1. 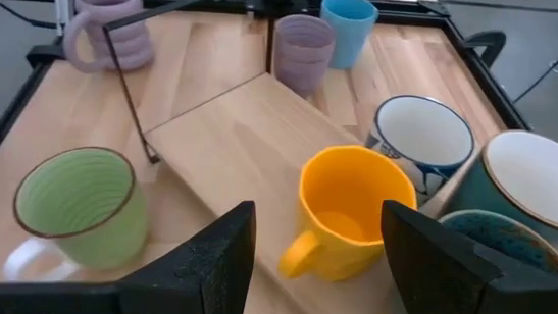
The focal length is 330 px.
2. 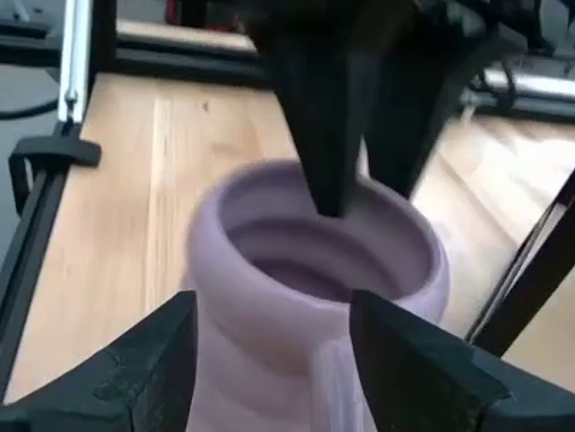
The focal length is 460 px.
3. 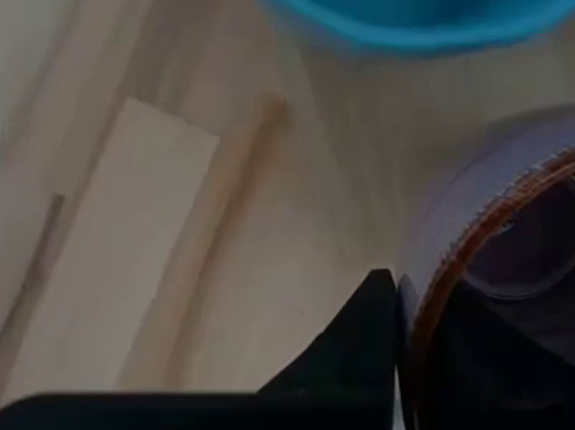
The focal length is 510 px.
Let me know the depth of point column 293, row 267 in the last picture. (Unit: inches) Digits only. 9.0
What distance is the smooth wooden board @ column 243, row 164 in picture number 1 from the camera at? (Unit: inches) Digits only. 15.0
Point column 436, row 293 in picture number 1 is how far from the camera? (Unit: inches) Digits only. 2.9
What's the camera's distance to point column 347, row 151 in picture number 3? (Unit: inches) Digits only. 6.7
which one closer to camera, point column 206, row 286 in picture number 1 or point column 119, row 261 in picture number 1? point column 206, row 286 in picture number 1
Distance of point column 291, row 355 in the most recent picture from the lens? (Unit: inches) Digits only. 9.3
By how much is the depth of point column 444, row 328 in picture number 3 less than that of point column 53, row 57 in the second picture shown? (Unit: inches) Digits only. 13.5
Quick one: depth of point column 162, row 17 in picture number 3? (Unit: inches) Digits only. 8.2
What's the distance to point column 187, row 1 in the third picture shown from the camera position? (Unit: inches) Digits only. 8.1
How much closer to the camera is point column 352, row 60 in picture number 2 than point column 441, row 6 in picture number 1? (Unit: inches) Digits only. 23.1
